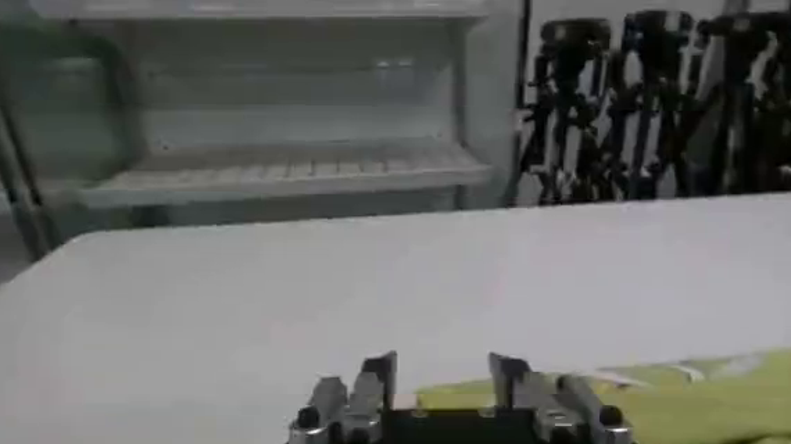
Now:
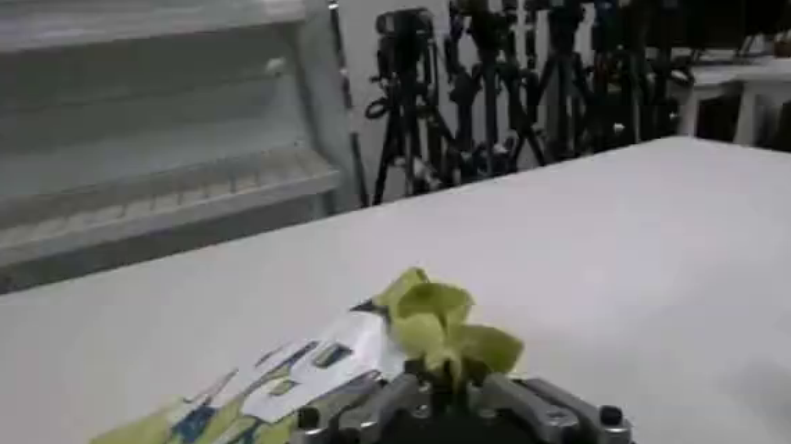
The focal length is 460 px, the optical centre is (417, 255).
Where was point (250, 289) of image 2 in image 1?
[453, 260]
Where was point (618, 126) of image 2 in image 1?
[786, 168]
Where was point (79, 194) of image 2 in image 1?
[247, 151]
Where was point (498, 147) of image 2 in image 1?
[643, 170]
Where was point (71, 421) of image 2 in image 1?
[326, 341]
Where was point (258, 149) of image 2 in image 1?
[405, 135]
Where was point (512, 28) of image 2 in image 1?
[681, 50]
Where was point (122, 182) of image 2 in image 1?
[283, 146]
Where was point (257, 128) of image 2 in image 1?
[408, 115]
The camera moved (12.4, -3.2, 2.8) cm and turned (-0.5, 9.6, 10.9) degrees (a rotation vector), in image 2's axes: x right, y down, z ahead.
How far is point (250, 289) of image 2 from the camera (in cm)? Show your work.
Match in image 1: (453, 260)
Lens distortion: small
Corrected for the turn = (453, 260) rotated by (0.5, -9.6, -10.9) degrees = (376, 256)
Disparity in x = 376 - 250 = 126 px
Pixels from centre = 376 - 417 = -41 px
Depth = (focal length * move right - pixels from centre * move ahead) / disparity = (460 * 12.4 - (-41) * 2.8) / 126 = (5704 - (-114.8)) / 126 = 5818.8 / 126 = 46.2 cm
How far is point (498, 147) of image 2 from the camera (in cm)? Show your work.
Match in image 1: (643, 170)
Lens distortion: small
Corrected for the turn = (643, 170) rotated by (0.5, -9.6, -10.9) degrees = (536, 139)
Disparity in x = 536 - 498 = 38 px
Pixels from centre = 536 - 417 = 119 px
Depth = (focal length * move right - pixels from centre * move ahead) / disparity = (460 * 12.4 - 119 * 2.8) / 38 = (5704 - 333.2) / 38 = 5370.8 / 38 = 141.3 cm
